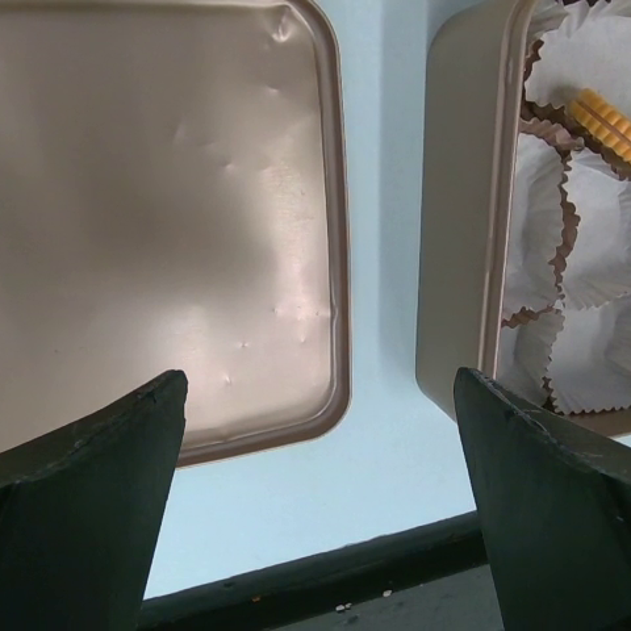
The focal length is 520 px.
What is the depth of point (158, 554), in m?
0.247
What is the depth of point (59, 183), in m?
0.184
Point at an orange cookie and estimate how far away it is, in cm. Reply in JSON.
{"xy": [607, 125], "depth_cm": 21.3}
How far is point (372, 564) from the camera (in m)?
0.298
